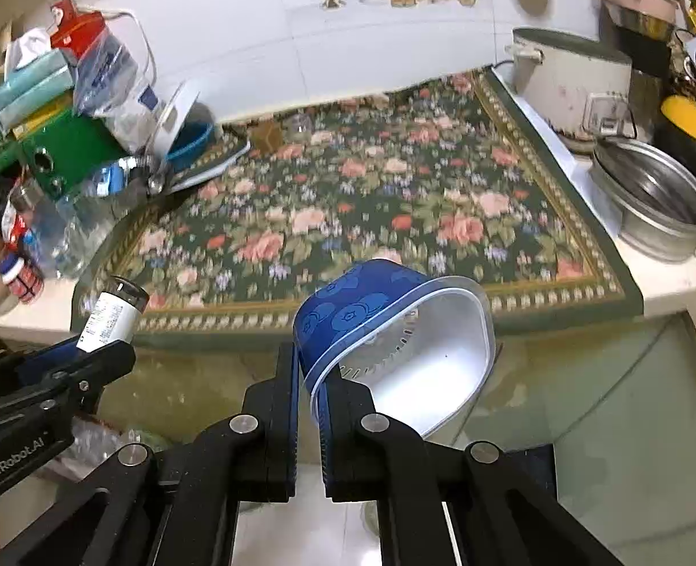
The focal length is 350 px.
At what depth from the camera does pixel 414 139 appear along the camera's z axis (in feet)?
1.90

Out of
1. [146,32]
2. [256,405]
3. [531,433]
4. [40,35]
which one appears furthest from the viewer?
[531,433]

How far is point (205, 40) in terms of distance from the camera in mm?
559

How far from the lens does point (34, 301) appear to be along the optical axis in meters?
0.43

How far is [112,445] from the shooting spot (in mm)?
702

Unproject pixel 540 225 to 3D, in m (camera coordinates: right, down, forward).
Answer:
(0.247, -0.068, 0.395)

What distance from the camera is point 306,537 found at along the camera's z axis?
2.237 feet

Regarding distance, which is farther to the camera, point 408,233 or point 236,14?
point 236,14

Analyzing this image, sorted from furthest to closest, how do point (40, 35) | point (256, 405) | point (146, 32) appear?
1. point (146, 32)
2. point (40, 35)
3. point (256, 405)

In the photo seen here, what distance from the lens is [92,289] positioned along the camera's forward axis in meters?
0.40

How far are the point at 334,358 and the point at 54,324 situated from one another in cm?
53.0

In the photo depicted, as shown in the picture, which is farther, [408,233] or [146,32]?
[146,32]

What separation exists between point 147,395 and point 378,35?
32.72 inches

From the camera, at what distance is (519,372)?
0.44 m

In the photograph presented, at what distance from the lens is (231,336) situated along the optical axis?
356 millimetres

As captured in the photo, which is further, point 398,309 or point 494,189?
point 494,189

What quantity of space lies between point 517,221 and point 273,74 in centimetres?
55.7

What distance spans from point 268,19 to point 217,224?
438 millimetres

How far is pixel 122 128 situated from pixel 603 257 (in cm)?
78.4

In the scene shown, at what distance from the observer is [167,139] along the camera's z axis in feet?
1.82

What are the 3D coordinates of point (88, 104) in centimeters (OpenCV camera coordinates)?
(-45.4, -32.0, 44.1)

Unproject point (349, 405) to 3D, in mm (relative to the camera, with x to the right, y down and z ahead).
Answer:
(1, 32, 90)

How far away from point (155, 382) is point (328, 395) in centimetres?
53.7
